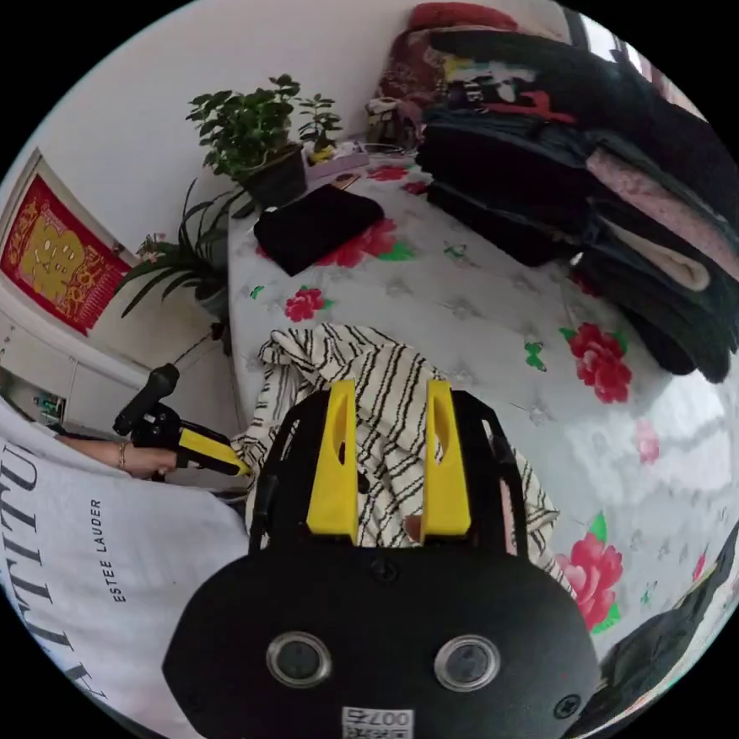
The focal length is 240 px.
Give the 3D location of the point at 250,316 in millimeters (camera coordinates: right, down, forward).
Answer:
(-216, -99, 400)

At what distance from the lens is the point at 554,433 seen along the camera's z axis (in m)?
0.229

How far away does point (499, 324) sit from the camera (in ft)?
1.034

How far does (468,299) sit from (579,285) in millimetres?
246

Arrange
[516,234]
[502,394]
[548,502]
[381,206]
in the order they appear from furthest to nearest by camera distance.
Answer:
[381,206] → [516,234] → [502,394] → [548,502]

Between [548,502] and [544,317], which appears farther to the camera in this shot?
[544,317]

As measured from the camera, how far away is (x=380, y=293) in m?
0.373

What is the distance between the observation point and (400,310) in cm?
35.1

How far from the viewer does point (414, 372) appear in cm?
29.5

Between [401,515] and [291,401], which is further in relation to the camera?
[291,401]

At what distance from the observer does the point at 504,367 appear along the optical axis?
0.283 m

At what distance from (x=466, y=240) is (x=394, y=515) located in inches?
18.92

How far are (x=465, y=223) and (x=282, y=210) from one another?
1.466ft

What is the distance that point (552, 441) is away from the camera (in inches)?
8.88

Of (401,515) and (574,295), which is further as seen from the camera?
(574,295)

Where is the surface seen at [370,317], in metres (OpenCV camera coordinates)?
(0.002, -0.078, 0.354)

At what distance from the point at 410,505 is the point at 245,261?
1.930ft

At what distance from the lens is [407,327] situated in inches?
13.16

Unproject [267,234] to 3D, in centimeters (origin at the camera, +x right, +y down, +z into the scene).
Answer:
(-23.9, -31.8, 47.9)

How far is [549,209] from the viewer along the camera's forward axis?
26.9cm

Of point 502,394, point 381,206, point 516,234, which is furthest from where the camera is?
point 381,206

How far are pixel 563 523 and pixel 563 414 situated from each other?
137mm

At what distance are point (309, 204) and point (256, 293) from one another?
28.5cm
